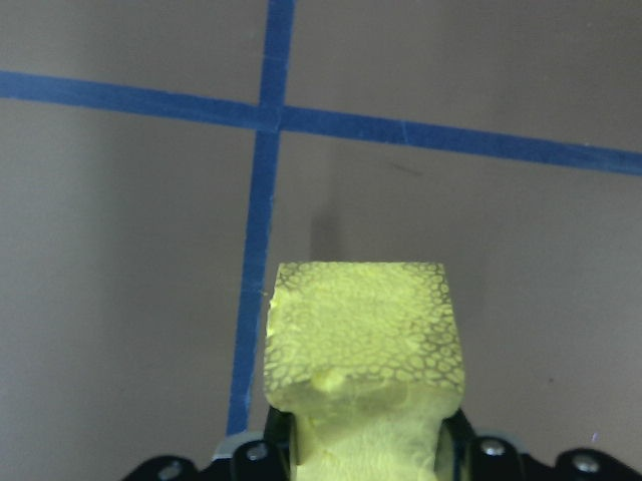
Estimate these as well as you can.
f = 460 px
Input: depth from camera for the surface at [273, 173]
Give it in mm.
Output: 193 mm
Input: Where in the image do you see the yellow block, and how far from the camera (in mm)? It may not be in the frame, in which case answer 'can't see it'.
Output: [361, 351], 135 mm
